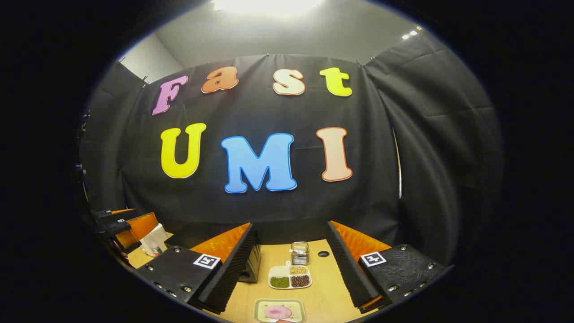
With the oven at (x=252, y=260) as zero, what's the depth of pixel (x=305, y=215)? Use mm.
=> 311 mm
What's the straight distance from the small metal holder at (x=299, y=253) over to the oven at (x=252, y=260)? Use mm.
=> 215 mm
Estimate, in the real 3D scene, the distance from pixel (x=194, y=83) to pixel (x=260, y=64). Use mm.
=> 456 mm
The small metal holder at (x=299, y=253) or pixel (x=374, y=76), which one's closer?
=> the small metal holder at (x=299, y=253)
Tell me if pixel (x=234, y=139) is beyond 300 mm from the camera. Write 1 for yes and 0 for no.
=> 1
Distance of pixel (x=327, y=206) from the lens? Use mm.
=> 712 mm
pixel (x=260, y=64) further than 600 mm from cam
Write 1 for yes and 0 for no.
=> 1
